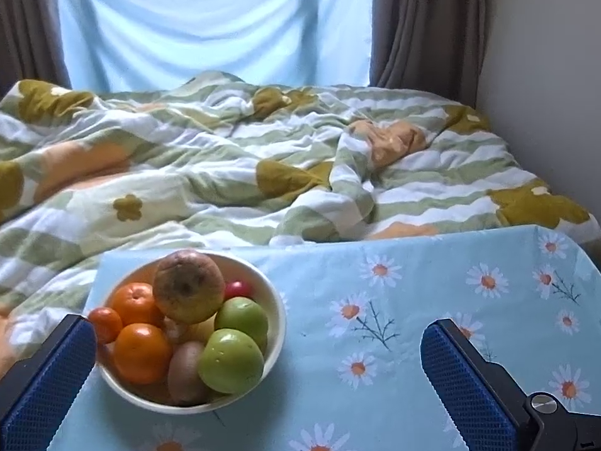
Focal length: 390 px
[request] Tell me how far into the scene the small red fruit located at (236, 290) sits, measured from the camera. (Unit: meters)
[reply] Maybe 0.414 meters.
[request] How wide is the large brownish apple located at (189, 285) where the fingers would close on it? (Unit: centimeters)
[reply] 7.0 centimeters
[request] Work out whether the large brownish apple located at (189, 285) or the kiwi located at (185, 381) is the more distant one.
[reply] That would be the large brownish apple.
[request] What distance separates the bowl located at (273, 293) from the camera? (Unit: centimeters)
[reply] Roughly 40.0 centimeters.
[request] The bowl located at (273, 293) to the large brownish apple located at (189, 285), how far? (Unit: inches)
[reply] 3.6 inches
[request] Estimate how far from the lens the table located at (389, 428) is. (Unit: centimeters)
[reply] That's 30.5 centimeters.
